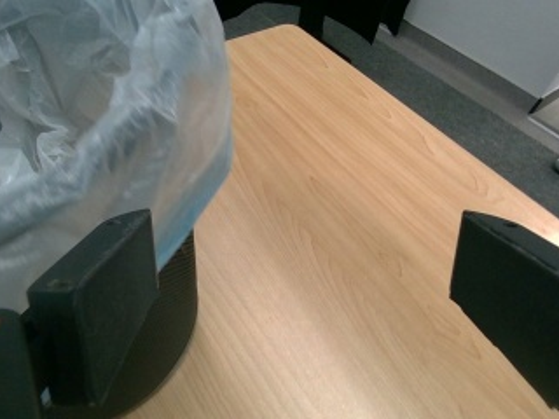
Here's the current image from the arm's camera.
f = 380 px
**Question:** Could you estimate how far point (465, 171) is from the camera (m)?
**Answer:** around 0.492m

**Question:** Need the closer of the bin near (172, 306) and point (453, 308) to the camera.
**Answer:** the bin near (172, 306)

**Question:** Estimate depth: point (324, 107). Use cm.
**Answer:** around 55.0cm

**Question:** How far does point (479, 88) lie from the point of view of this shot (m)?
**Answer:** around 1.692m

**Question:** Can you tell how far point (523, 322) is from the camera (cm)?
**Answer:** around 7.7cm

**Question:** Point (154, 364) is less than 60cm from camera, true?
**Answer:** yep

